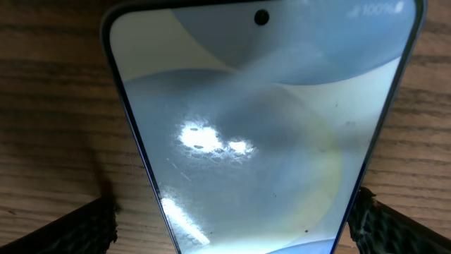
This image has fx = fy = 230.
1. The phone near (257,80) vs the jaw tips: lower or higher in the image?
Higher.
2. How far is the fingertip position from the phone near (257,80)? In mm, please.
About 57 mm.
